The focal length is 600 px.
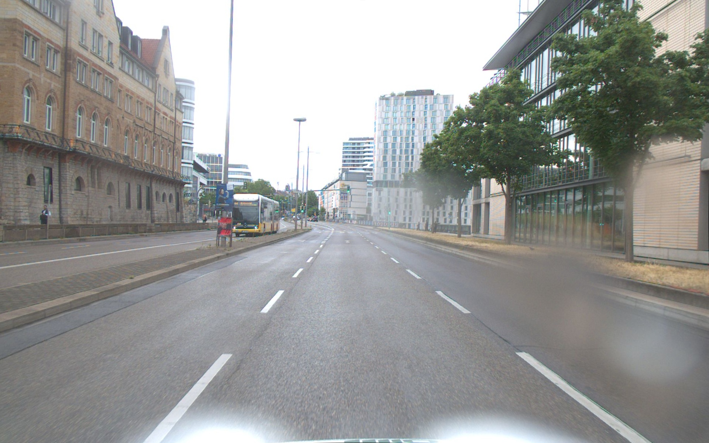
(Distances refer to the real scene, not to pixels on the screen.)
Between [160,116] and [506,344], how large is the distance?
212 ft

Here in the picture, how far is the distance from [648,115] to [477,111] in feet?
53.7

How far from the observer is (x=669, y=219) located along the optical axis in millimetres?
27438

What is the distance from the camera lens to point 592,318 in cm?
991

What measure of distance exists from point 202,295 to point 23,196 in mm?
31004

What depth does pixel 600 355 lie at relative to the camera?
706 cm

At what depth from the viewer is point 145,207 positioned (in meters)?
61.3

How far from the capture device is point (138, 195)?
5925 cm

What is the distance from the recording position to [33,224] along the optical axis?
39.1m

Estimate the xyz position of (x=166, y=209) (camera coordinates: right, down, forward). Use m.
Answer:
(-22.32, -0.90, 68.70)

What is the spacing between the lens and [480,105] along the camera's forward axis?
115 feet

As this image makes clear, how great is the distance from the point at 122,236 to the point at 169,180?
2643cm

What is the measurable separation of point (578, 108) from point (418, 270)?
830cm

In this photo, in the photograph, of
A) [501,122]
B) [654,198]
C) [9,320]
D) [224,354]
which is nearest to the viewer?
[224,354]

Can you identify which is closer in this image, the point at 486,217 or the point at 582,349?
the point at 582,349

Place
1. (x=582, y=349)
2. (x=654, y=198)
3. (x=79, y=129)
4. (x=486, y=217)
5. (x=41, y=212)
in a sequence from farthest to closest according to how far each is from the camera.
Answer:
(x=486, y=217) → (x=79, y=129) → (x=41, y=212) → (x=654, y=198) → (x=582, y=349)

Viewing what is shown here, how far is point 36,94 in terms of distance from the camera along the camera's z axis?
1559 inches

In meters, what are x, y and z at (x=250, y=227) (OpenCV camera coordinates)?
(-9.18, 0.75, 49.77)

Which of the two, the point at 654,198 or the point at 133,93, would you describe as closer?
the point at 654,198

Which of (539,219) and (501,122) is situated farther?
(539,219)

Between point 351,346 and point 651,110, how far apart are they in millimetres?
17051

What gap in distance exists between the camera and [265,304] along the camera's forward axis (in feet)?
36.4

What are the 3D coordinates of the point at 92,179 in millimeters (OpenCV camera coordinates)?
(-21254, -2877, 47375)
